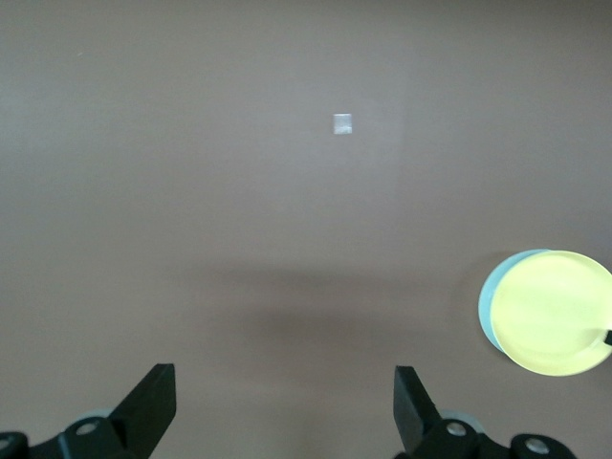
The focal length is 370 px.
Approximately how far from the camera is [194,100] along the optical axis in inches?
21.98

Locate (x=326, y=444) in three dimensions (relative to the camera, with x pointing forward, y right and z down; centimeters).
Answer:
(60.4, 2.9, 34.6)

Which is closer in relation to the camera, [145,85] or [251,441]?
[145,85]

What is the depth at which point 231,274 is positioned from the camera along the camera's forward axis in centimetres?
58.9

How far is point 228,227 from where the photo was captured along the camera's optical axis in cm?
58.1

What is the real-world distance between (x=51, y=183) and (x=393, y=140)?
0.542 m

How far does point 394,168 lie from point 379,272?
0.523 ft

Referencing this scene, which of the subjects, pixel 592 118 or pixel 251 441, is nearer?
pixel 592 118

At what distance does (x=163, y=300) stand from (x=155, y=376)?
1.641ft

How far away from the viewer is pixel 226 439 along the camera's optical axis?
613mm

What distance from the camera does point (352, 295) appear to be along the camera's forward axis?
1.908 ft

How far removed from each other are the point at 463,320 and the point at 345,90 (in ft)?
1.301

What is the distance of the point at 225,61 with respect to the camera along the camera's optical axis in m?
0.548

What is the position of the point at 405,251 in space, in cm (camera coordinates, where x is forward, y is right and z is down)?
(57.1, 14.9, 2.8)

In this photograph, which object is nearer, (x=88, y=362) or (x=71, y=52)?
(x=71, y=52)

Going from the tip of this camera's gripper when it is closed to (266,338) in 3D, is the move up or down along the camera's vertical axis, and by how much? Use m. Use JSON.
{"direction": "down", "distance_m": 0.106}

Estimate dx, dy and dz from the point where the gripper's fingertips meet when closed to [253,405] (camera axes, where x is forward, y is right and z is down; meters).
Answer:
(0.439, -0.080, 0.220)

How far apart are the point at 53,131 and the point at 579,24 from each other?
793mm

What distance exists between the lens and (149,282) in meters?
0.597

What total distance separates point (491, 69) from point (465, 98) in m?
0.053

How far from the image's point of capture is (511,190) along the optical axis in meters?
0.552

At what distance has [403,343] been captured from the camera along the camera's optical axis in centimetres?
58.5

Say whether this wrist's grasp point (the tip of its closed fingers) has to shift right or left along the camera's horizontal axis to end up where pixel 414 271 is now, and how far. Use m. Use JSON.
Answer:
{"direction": "right", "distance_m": 0.174}

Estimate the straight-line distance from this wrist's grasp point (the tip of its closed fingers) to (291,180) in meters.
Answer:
0.428

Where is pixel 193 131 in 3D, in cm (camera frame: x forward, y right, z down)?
(56.5, -17.6, -15.6)
